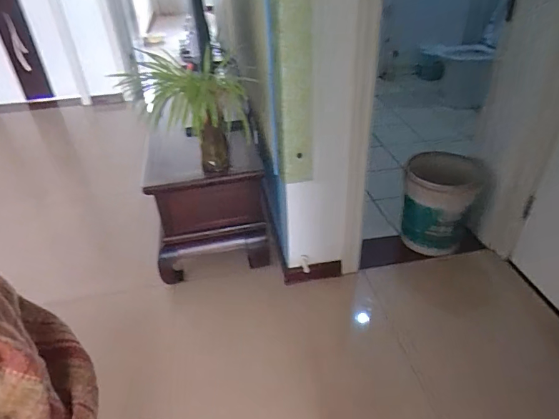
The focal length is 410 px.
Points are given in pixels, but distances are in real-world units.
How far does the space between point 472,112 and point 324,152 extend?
1662mm

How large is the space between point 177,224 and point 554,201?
1412mm

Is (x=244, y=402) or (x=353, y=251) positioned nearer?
(x=244, y=402)

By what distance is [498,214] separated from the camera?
1.626 meters

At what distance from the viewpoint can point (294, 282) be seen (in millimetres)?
1609

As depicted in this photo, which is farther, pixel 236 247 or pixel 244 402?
pixel 236 247

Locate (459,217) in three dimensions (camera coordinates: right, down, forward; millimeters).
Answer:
(693, 32, 1559)

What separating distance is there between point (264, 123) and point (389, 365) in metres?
0.856

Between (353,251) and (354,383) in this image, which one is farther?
(353,251)

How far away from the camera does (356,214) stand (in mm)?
1484

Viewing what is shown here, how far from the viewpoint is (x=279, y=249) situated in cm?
161.0

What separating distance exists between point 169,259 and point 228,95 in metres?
0.691

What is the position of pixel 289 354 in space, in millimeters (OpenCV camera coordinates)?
(36, 506, 1418)

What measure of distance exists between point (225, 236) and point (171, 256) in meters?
0.221

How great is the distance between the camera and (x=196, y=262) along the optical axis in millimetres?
1780

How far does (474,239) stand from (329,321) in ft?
2.359

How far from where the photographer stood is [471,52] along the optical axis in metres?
2.523

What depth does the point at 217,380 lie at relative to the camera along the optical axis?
4.774ft

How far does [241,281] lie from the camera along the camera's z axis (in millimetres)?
1664

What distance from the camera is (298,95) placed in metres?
1.160

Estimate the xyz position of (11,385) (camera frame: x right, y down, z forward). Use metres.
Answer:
(-0.127, 0.083, 0.192)

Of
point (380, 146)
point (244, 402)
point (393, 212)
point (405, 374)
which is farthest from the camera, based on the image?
point (380, 146)

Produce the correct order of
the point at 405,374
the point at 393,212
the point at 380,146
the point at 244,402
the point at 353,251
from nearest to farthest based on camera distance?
the point at 405,374 → the point at 244,402 → the point at 353,251 → the point at 393,212 → the point at 380,146
